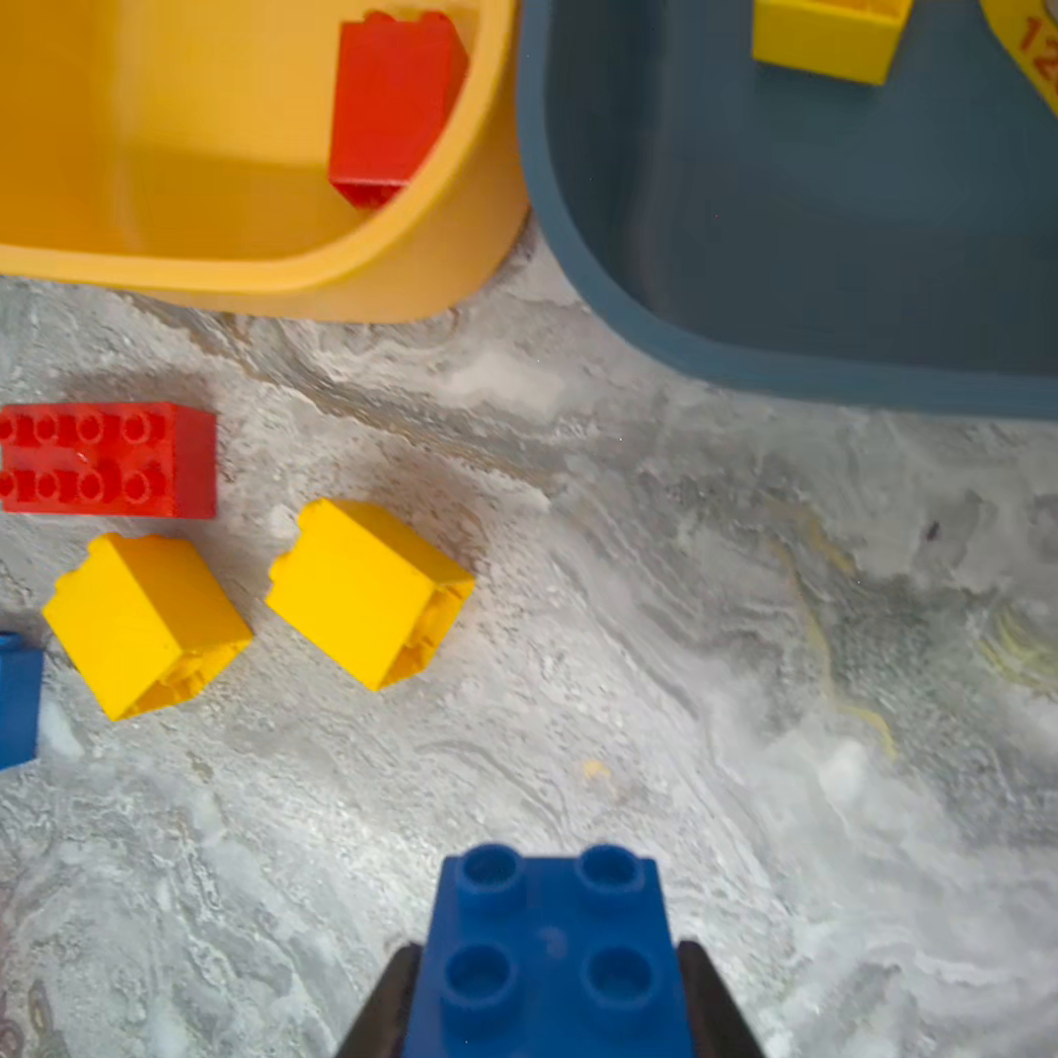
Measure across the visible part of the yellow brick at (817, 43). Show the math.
Physical size ≈ 3.1 cm
Edge pixels: (753, 43), (898, 43)
Apparent size = 898 − 753 = 145 px
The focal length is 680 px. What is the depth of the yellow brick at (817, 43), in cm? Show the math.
Depth = focal length × physical size ÷ apparent size = 680 × 3.1 ÷ 145 = 14.5 cm
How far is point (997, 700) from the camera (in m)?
0.170
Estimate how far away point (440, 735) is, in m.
0.206
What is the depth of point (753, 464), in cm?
18.1
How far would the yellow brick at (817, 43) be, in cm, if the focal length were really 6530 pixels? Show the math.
Depth = focal length × physical size ÷ apparent size = 6530 × 3.1 ÷ 145 = 139.6 cm
